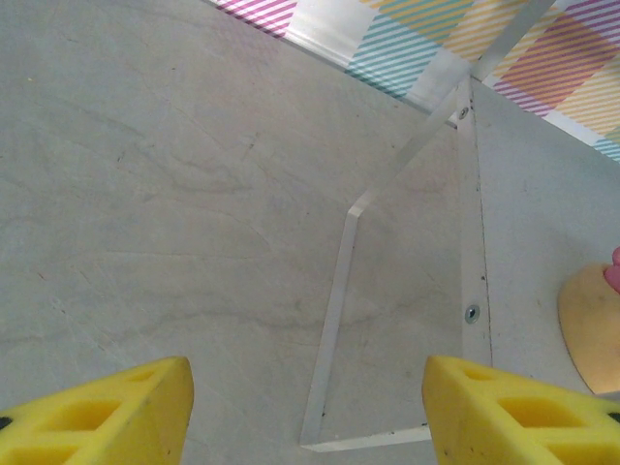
> What's the spacing between the jaw tips and the pink toy?
Something like 13.1 centimeters.
